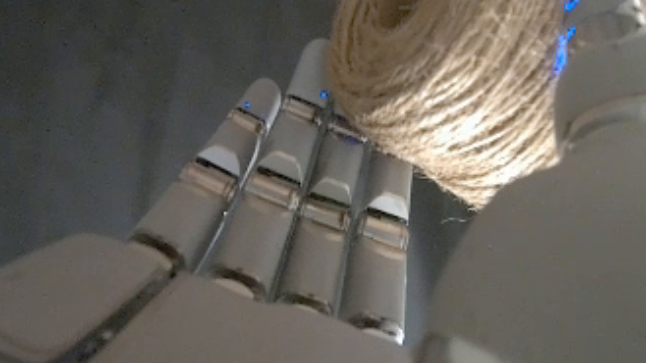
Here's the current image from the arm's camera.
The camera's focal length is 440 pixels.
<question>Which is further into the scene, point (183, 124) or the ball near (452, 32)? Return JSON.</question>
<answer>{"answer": "point (183, 124)"}</answer>
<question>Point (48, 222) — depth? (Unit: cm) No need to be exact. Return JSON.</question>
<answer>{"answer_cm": 44}</answer>
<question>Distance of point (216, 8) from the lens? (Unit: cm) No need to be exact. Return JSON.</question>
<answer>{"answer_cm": 47}</answer>
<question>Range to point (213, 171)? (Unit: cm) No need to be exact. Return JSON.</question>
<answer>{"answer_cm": 11}</answer>
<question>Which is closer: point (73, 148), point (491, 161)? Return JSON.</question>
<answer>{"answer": "point (491, 161)"}</answer>
